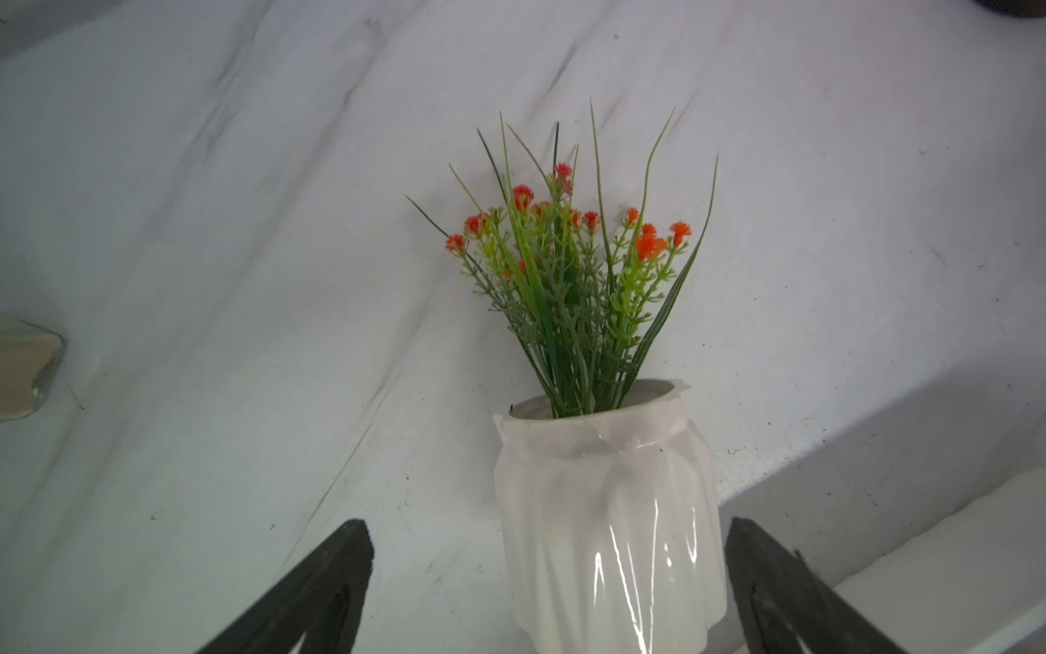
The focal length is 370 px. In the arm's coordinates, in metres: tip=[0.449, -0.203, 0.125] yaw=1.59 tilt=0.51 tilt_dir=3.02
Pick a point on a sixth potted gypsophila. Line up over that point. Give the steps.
Sixth potted gypsophila: at (608, 505)
Where the gripper would land: (526, 434)
Error right in the picture ≈ 0.024 m
Error up in the picture ≈ -0.004 m
Picture right, in the arm's axes = (cos(yaw), sin(yaw)) = (cos(1.59), sin(1.59)) = (-0.019, 1.000)
Picture up, in the arm's axes = (-sin(yaw), cos(yaw)) = (-1.000, -0.019)
Move = error right × picture right + error up × picture up = 0.024 × (-0.019, 1.000) + (-0.004) × (-1.000, -0.019) = (0.004, 0.024) m
Target = tip + move = (0.449, -0.203) + (0.004, 0.024) = (0.453, -0.179) m
Distance to move = √(0.004² + 0.024²) = 0.024 m
Lined up already (within 0.02 m)? 0.024 ≥ 0.02, so no
